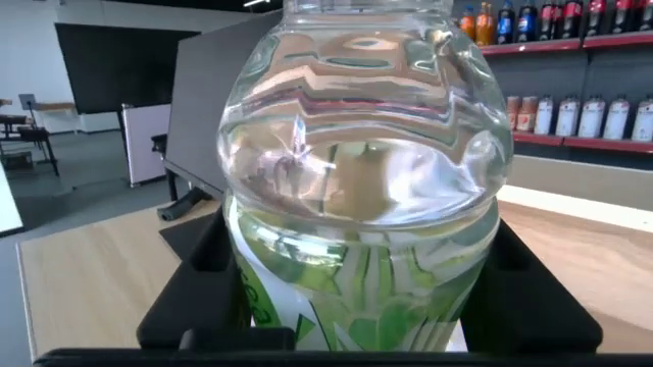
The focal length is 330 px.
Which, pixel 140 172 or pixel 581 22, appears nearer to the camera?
pixel 140 172

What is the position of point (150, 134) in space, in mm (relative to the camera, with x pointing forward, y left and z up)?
(1027, 538, 156)

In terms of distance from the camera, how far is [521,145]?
6.399ft

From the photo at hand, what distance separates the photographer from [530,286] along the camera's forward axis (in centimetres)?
7.6

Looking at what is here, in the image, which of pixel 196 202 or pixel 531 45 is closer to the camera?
pixel 196 202

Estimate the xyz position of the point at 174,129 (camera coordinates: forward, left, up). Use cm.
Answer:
(72.3, 32.5, 11.8)

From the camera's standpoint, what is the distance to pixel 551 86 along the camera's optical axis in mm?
1843

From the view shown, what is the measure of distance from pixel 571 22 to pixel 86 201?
3.695 m

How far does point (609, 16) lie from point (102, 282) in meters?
2.037

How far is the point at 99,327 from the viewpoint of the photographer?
0.406m

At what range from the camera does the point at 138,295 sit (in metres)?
0.465

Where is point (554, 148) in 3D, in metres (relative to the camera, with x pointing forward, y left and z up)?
(1.836, -1.275, 0.201)

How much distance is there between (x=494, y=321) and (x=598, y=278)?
0.399 m

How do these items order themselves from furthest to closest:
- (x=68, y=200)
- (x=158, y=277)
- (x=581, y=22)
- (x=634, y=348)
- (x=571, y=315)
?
(x=68, y=200) > (x=581, y=22) > (x=158, y=277) > (x=634, y=348) > (x=571, y=315)

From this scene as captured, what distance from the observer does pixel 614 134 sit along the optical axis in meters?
1.537

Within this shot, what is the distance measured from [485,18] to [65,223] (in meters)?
3.198

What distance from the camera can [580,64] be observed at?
1.712 m

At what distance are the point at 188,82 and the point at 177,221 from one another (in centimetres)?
28.8

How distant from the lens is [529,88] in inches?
76.01

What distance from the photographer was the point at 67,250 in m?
0.608

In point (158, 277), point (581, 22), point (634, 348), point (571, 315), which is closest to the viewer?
point (571, 315)

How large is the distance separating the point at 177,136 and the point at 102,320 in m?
0.402
